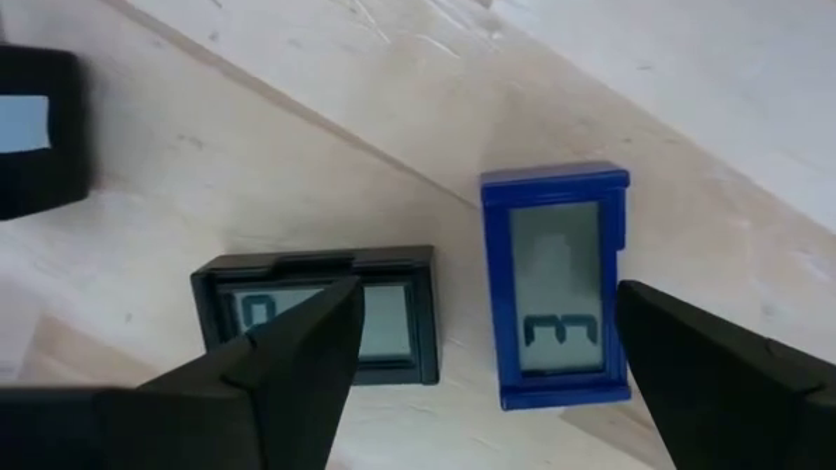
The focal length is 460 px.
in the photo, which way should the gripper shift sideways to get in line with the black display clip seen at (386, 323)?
left
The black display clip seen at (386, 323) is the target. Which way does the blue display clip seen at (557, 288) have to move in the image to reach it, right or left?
left
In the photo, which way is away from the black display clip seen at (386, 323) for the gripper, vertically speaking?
up
